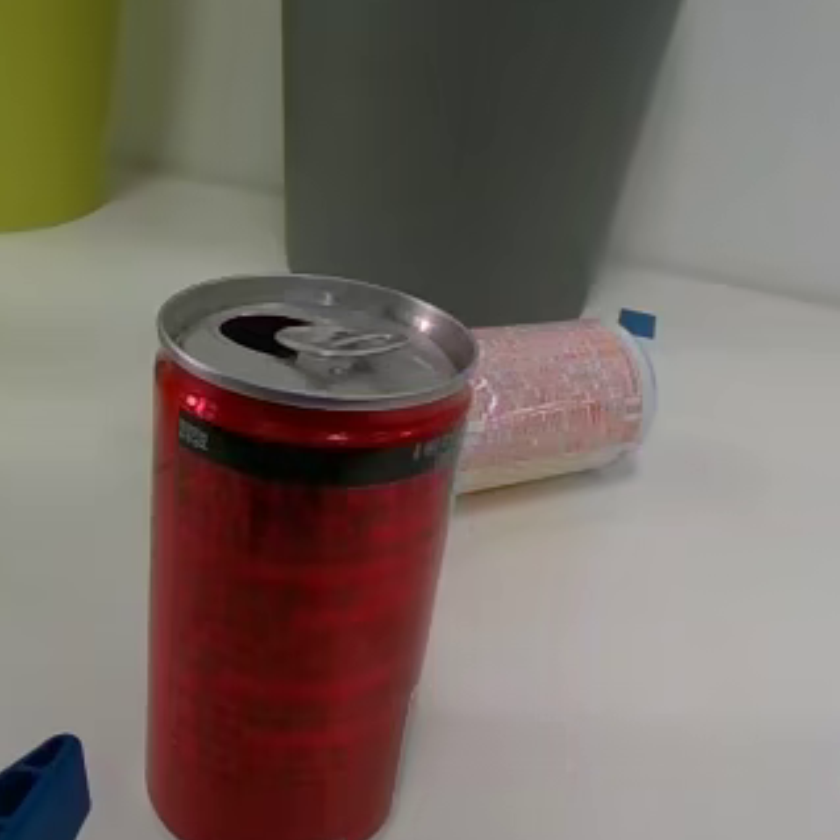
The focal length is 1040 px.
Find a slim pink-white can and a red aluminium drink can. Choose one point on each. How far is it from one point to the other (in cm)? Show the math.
Slim pink-white can: pixel (549, 401), depth ≈ 32.6 cm
Red aluminium drink can: pixel (304, 570), depth ≈ 16.0 cm
Offset across the image ≈ 6.1 cm
Depth offset = 32.6 - 16.0 = 16.6 cm
Straight-line distance = √(offset across the image² + depth offset²) = √(6.1² + 16.6²) = 17.7 cm
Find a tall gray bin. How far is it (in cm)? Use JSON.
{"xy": [488, 3], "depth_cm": 40.1}
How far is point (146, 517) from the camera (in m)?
0.30
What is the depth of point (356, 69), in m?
0.43
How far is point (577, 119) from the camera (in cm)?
43.8
